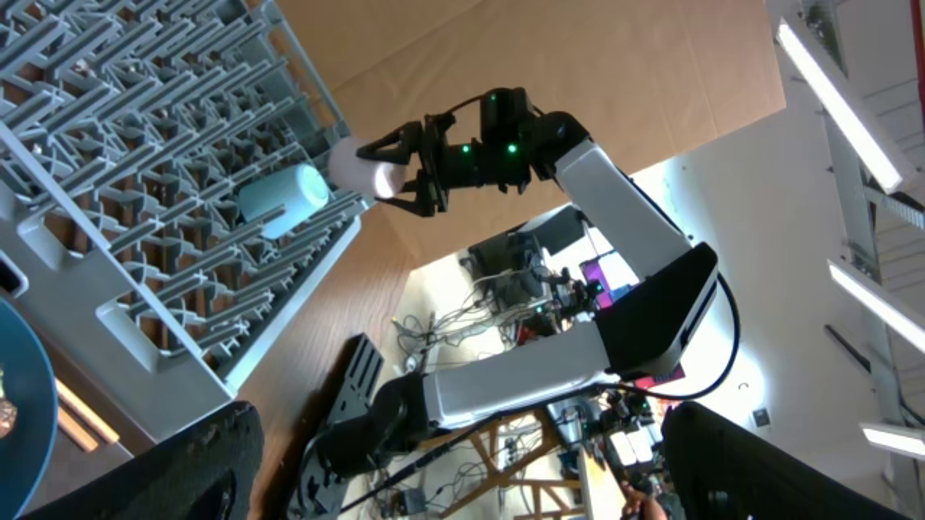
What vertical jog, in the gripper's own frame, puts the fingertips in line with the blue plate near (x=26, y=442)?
It's 0.152 metres down.
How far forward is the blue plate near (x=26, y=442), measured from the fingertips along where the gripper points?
Approx. 0.133 metres.
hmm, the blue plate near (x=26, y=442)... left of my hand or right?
Confirmed: left.
